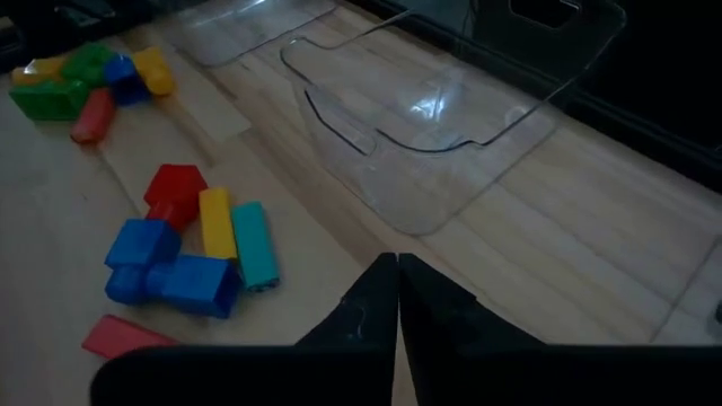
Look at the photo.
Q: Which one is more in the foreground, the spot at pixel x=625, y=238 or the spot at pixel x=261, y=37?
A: The spot at pixel x=625, y=238, I think.
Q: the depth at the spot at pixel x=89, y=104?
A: The depth is 0.391 m.
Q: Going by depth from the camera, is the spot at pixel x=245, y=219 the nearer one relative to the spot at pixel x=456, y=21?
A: yes
